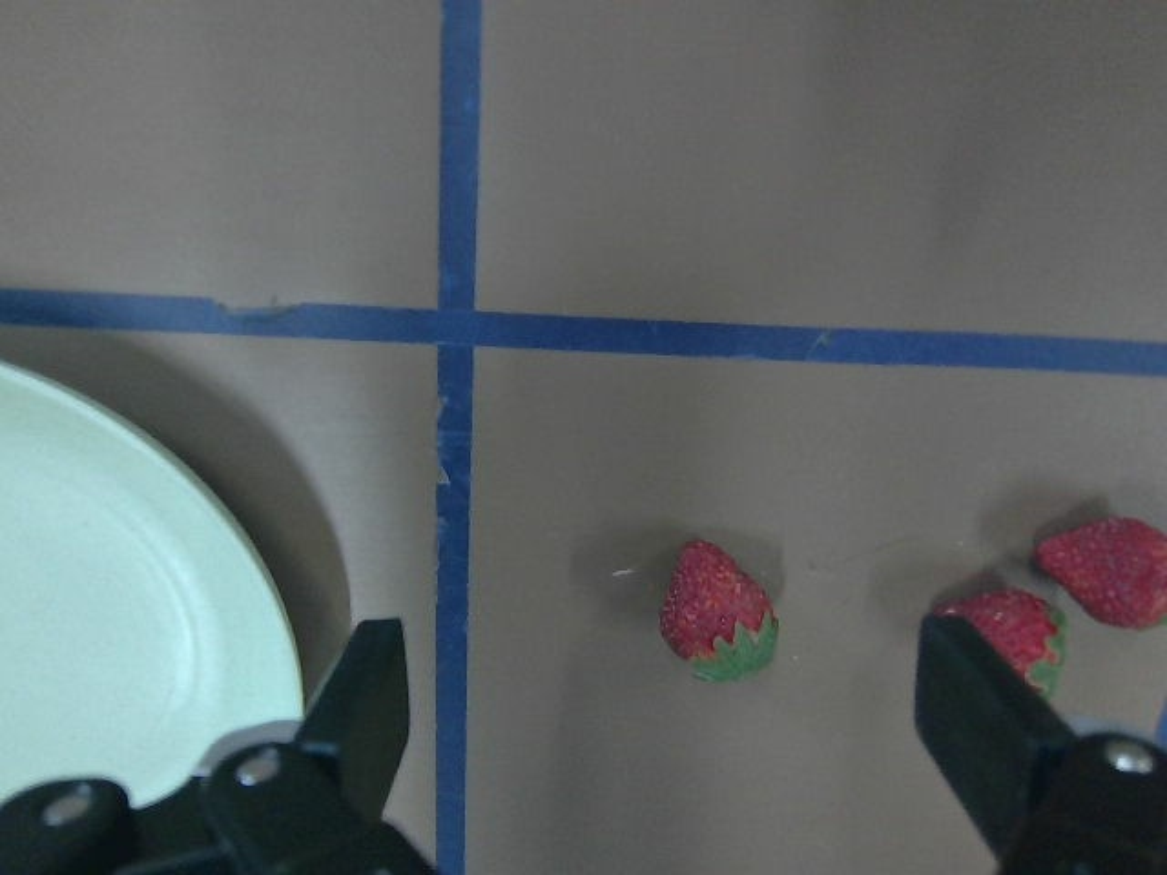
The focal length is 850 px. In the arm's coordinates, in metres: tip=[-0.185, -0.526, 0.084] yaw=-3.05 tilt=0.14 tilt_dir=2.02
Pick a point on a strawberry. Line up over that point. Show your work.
Strawberry: at (719, 624)
Where the gripper would land: (628, 466)
Gap right in the picture ≈ 0.023 m
Gap up in the picture ≈ -0.036 m
Picture right, in the arm's axes = (cos(yaw), sin(yaw)) = (cos(-3.05), sin(-3.05)) = (-0.996, -0.091)
Picture up, in the arm's axes = (-sin(yaw), cos(yaw)) = (0.091, -0.996)
Move = gap right × picture right + gap up × picture up = 0.023 × (-0.996, -0.091) + (-0.036) × (0.091, -0.996) = (-0.026, 0.034) m
New position = tip + move = (-0.185, -0.526) + (-0.026, 0.034) = (-0.211, -0.492) m
Distance to move = √((-0.026)² + 0.034²) = 0.043 m
Lined up already (within 0.02 m)? 0.043 ≥ 0.02, so no
